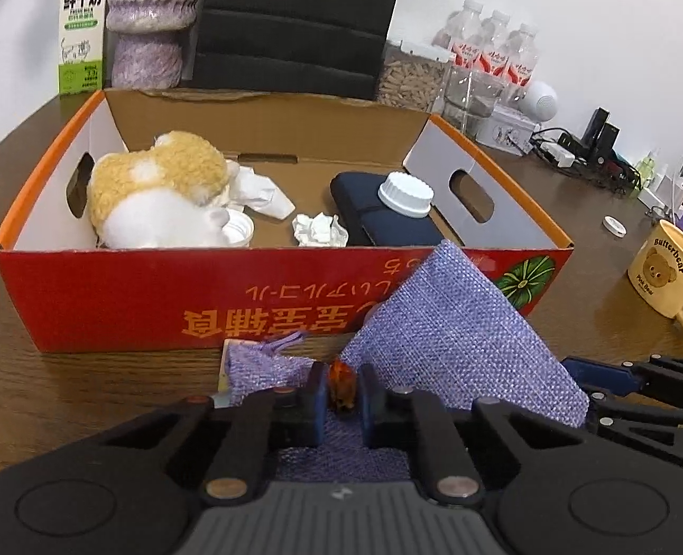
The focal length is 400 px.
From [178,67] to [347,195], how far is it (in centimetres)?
39.1

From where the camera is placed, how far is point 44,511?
0.041 metres

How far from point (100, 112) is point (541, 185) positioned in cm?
55.8

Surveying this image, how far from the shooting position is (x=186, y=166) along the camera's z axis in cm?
23.2

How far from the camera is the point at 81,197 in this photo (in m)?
0.213

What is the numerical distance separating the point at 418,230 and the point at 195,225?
0.491 ft

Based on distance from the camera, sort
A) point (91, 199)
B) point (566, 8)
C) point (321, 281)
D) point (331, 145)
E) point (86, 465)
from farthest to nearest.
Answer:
1. point (566, 8)
2. point (331, 145)
3. point (91, 199)
4. point (321, 281)
5. point (86, 465)

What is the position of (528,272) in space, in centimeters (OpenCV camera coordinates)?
(11.7, -0.3, 22.9)

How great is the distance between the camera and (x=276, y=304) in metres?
0.183

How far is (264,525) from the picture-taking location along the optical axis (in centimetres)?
5.0

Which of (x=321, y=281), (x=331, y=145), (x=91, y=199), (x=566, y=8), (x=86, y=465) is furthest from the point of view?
(x=566, y=8)

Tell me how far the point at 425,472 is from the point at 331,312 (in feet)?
0.453

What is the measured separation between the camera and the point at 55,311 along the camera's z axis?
0.147 m

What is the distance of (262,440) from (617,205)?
0.740 meters

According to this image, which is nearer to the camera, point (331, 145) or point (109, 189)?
point (109, 189)

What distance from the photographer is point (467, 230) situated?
32.5 centimetres

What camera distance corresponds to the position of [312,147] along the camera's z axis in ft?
1.228

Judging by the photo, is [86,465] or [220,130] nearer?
[86,465]

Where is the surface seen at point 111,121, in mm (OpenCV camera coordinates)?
(-202, -136, 284)

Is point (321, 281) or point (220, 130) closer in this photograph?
point (321, 281)

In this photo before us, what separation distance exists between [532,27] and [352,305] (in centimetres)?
69.8

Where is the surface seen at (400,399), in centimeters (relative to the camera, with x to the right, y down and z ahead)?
(1.5, 3.2, 9.8)

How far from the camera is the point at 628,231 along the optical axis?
500mm
